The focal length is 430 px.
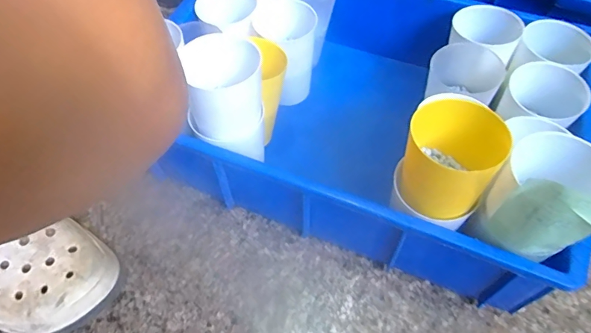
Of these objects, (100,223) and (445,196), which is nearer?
(445,196)

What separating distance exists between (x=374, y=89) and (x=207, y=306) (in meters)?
0.308

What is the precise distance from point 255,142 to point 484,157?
0.630 feet

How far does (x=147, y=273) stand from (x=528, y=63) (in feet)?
1.318

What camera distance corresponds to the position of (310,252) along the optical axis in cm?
41.1

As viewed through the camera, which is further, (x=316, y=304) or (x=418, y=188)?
(x=316, y=304)

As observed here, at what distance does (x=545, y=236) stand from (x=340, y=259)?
0.601ft

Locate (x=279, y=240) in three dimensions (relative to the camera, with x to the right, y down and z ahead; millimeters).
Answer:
(-16, 72, 419)

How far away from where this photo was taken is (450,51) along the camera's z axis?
1.326ft

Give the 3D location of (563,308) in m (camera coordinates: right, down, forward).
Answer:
(0.243, 0.129, 0.388)

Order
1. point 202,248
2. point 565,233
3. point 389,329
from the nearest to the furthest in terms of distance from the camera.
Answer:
point 565,233, point 389,329, point 202,248

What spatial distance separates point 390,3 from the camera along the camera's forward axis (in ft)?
1.542

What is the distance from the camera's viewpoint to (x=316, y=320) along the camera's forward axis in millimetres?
380

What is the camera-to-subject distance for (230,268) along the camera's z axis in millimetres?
405

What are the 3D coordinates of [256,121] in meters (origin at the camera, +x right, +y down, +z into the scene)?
(-0.033, -0.038, 0.364)

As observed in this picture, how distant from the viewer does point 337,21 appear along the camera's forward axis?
524 mm

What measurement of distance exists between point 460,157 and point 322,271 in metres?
0.186

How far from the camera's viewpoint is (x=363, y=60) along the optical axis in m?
0.526

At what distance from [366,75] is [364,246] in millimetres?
223

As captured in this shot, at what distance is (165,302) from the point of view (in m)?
0.390

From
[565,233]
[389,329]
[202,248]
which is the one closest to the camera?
[565,233]

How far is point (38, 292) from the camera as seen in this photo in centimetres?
35.1

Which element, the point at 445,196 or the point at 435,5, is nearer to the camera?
the point at 445,196
